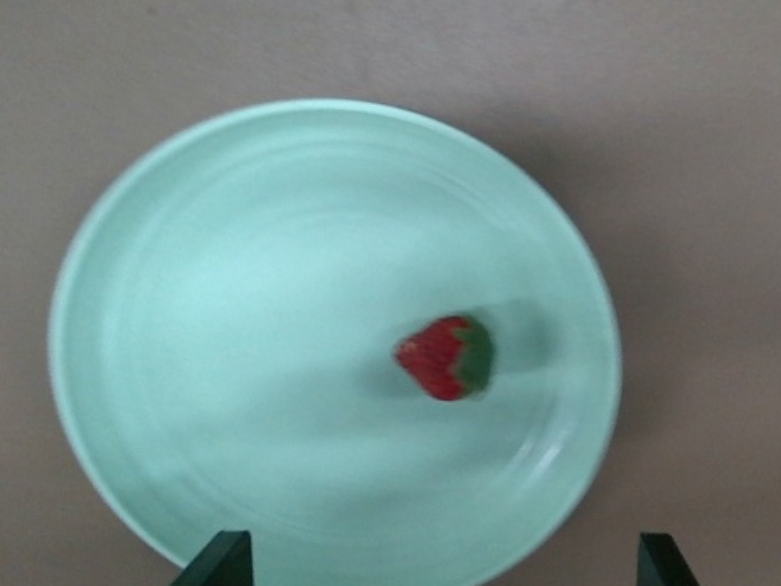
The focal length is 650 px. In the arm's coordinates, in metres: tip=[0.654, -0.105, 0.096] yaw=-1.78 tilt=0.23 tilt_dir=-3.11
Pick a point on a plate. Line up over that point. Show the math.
Plate: at (216, 344)
Where the gripper would land: (447, 411)
Gap right in the picture ≈ -0.086 m
Gap up in the picture ≈ 0.021 m
Picture right, in the arm's axes = (cos(yaw), sin(yaw)) = (cos(-1.78), sin(-1.78)) = (-0.208, -0.978)
Picture up, in the arm's axes = (-sin(yaw), cos(yaw)) = (0.978, -0.208)
Move = gap right × picture right + gap up × picture up = -0.086 × (-0.208, -0.978) + 0.021 × (0.978, -0.208) = (0.038, 0.080) m
New position = tip + move = (0.654, -0.105) + (0.038, 0.080) = (0.692, -0.025) m
Length of the move = √(0.038² + 0.080²) = 0.089 m
Lined up before the move (within 0.02 m)? 0.089 ≥ 0.02, so no
